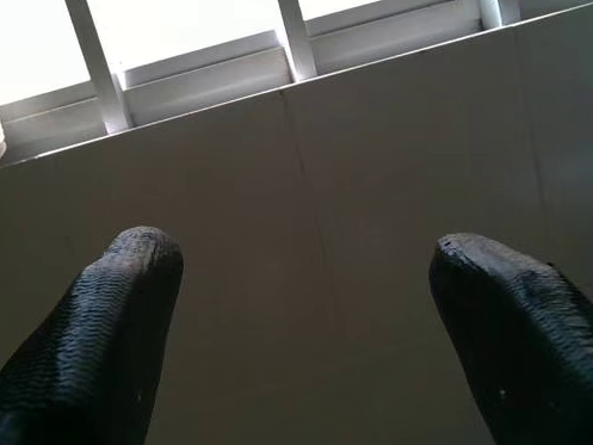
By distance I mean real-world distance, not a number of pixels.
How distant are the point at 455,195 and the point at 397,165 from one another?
0.182 ft

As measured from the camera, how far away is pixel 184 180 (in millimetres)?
365

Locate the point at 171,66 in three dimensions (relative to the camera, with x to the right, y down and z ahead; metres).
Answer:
(-0.113, -0.141, 0.425)

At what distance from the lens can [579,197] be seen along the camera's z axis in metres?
0.416

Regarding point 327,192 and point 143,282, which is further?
point 327,192

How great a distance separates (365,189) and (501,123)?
0.401 feet

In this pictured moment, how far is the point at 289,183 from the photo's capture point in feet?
1.235

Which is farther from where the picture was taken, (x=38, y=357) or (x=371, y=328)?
(x=371, y=328)

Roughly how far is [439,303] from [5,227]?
355mm

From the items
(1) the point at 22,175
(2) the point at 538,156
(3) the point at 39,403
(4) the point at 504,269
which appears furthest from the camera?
(2) the point at 538,156

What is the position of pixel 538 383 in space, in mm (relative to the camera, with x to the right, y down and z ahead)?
(33, 22, 68)

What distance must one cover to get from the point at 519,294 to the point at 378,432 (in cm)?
41.5

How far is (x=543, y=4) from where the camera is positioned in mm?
450

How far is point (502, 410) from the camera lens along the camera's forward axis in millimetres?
79

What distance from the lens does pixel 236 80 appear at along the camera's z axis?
1.413ft

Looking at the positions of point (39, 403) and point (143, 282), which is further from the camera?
point (143, 282)

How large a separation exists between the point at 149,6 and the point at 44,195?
0.633 ft

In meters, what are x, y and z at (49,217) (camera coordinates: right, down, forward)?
(-0.186, -0.004, 0.356)

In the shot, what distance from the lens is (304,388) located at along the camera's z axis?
424 millimetres

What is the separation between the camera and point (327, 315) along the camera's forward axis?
1.343ft

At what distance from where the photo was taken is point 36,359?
0.198 ft

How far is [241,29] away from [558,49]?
10.49 inches

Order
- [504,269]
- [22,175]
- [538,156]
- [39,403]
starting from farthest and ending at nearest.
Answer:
[538,156] → [22,175] → [504,269] → [39,403]
